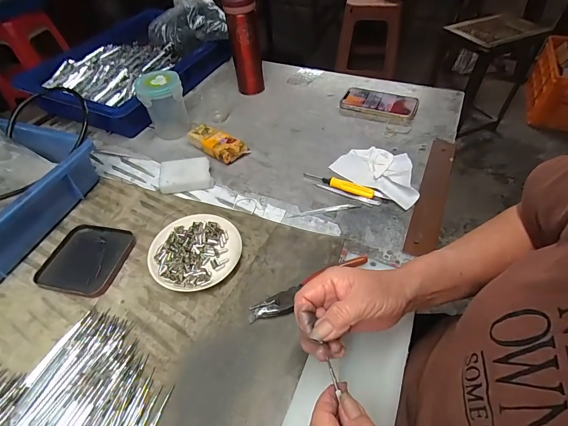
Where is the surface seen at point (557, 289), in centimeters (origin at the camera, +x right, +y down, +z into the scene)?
(17.3, 4.9, 20.4)

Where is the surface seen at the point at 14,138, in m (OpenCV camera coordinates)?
(-0.436, -0.121, 0.521)

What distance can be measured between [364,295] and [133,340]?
26.7 centimetres

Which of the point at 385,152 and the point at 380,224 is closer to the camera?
the point at 380,224

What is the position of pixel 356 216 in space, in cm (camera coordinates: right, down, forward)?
(10.6, 0.5, 47.0)

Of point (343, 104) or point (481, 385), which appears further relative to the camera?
point (343, 104)

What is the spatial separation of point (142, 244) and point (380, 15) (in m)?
1.554

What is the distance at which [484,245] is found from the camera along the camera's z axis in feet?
1.048

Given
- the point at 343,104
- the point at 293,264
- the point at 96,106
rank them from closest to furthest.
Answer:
the point at 293,264, the point at 96,106, the point at 343,104

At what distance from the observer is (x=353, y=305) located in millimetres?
266

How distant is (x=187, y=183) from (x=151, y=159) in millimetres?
113

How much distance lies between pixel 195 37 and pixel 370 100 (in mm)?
405

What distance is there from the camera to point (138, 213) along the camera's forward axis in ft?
1.632

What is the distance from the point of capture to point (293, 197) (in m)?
0.505

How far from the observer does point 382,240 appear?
1.438ft

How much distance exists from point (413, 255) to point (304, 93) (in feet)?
1.451

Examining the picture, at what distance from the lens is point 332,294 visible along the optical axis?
11.26 inches

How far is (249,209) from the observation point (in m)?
0.493

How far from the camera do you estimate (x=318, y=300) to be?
0.285 metres

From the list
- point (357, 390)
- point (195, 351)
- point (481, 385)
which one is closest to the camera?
point (481, 385)

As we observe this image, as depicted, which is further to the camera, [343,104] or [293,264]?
[343,104]

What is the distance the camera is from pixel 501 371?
214 millimetres

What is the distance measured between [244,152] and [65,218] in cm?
29.8
